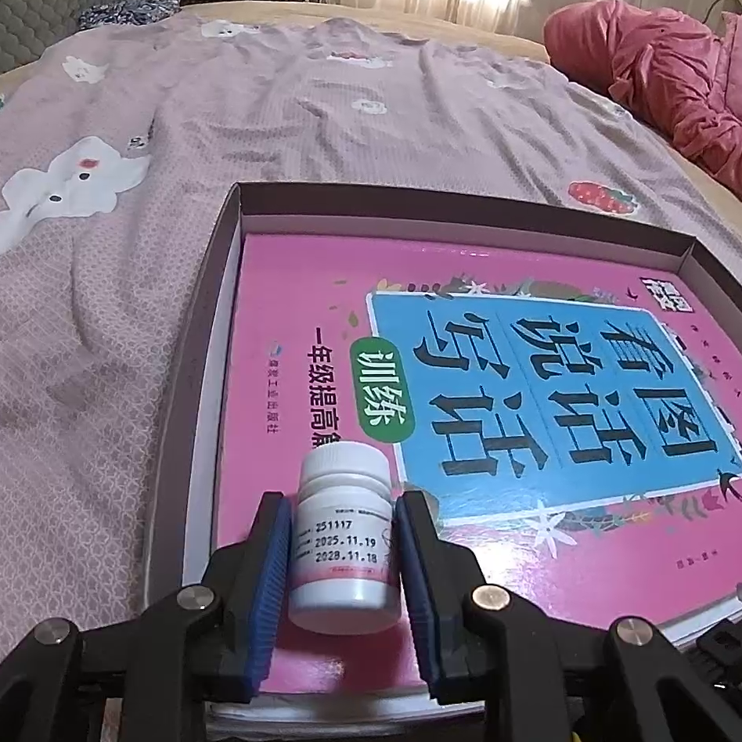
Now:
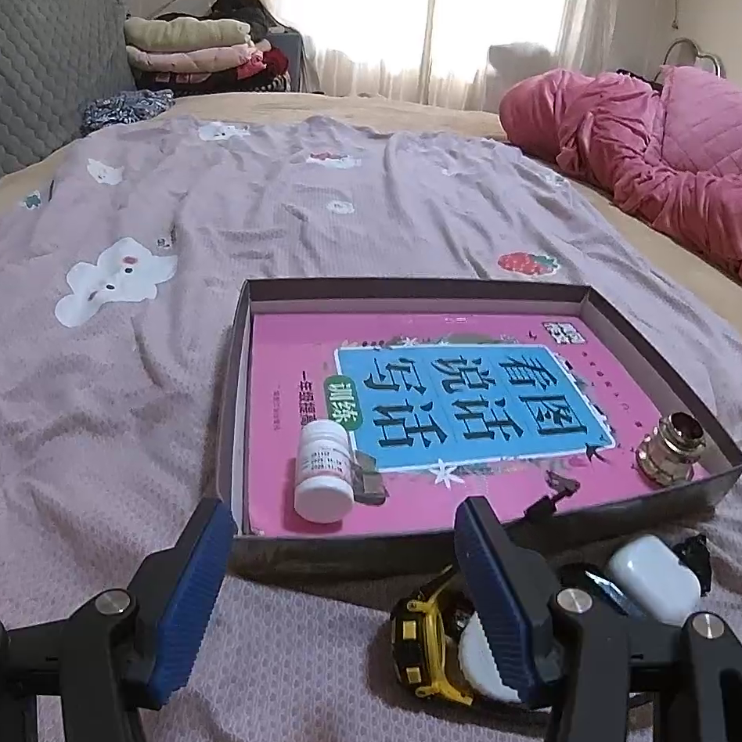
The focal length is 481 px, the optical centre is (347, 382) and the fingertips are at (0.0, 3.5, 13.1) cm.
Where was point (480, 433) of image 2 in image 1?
[593, 451]
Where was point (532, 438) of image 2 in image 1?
[658, 461]
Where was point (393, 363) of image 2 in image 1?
[456, 321]
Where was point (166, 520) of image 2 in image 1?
[79, 605]
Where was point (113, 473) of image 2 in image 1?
[14, 499]
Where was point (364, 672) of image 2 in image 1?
out of view
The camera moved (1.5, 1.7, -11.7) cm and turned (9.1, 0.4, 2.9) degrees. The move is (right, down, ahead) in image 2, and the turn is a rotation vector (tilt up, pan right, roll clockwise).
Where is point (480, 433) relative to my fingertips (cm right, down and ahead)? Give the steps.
Match in image 1: (593, 451)
Lens distortion: too large to triangulate
Depth by eye ≈ 27.7 cm
Right of the camera ≈ 7.9 cm
Down from the camera ≈ 3.0 cm
Offset = (right, down, depth) - fingertips = (7.9, 3.0, 27.7) - (0.0, 3.5, 13.1) = (7.9, -0.5, 14.6) cm
Between the fingers? no
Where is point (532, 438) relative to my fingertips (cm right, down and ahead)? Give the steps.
Match in image 1: (658, 461)
Lens distortion: too large to triangulate
Depth by eye ≈ 27.5 cm
Right of the camera ≈ 11.2 cm
Down from the camera ≈ 3.4 cm
Offset = (right, down, depth) - fingertips = (11.2, 3.4, 27.5) - (0.0, 3.5, 13.1) = (11.2, -0.1, 14.4) cm
Between the fingers? no
